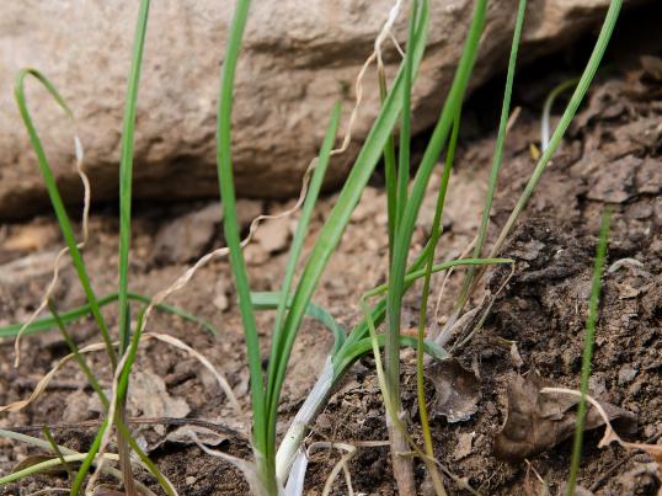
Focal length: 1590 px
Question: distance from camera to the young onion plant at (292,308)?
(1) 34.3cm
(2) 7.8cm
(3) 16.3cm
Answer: 1

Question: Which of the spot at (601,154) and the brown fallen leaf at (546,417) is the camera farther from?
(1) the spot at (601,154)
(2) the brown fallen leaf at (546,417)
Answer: 1

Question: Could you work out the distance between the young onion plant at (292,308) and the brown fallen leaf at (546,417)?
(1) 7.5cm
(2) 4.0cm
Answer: 1

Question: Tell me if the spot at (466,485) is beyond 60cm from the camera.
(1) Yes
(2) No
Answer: 2

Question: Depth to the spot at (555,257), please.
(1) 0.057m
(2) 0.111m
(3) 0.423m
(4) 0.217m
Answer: 3

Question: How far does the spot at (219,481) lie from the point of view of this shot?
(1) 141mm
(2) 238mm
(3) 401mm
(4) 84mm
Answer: 3

